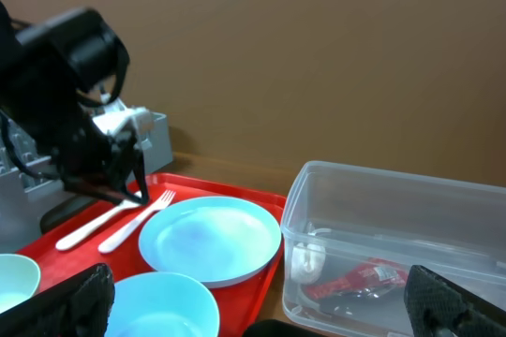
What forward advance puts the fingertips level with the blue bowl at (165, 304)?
139 mm
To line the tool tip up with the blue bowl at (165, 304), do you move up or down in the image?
down
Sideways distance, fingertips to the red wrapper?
right by 109 mm
